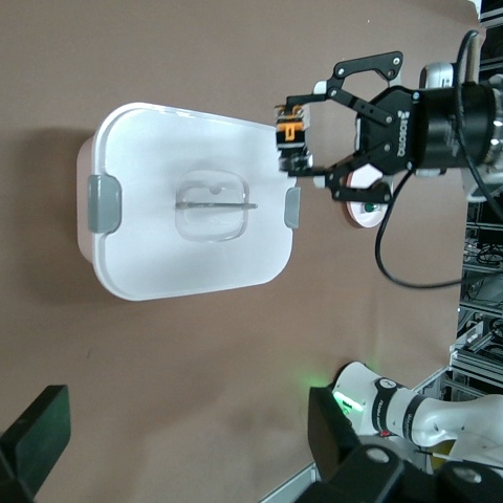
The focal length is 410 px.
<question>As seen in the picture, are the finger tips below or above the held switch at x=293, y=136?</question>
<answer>In the picture, the finger tips are below the held switch at x=293, y=136.</answer>
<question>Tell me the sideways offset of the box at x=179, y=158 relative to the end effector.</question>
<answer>3.3 cm left, roughly.</answer>
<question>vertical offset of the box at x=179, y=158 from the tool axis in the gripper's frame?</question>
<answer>You'd move 15.3 cm up.</answer>
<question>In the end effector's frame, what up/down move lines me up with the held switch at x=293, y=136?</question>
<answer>It's 16.1 cm up in the gripper's frame.</answer>
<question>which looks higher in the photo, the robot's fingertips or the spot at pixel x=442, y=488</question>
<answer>In the photo, the robot's fingertips appear higher than the spot at pixel x=442, y=488.</answer>
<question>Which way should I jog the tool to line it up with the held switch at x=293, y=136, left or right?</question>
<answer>The held switch at x=293, y=136? right.</answer>
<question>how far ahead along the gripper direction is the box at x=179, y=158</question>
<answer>35.9 cm along the approach axis.</answer>
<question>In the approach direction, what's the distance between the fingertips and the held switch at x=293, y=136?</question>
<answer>26.3 cm more.</answer>
